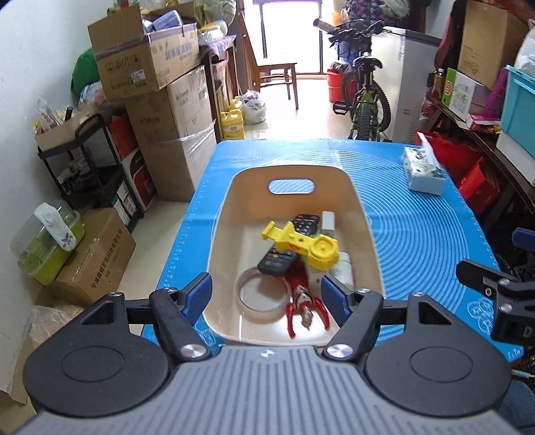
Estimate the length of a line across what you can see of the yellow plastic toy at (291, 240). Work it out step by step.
True span ~ 11.9 cm
Edges: (264, 229), (339, 259)
Span in pixels = sqrt((339 - 264)**2 + (259 - 229)**2) = 81 px
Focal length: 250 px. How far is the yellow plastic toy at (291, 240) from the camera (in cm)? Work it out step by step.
Depth = focal length * true span / span in pixels = 250 * 11.9 / 81 = 36.7 cm
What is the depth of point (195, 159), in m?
1.184
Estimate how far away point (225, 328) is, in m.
0.318
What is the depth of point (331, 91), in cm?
207.9
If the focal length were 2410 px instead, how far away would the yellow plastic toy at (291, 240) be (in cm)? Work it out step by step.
Depth = focal length * true span / span in pixels = 2410 * 11.9 / 81 = 354.1 cm
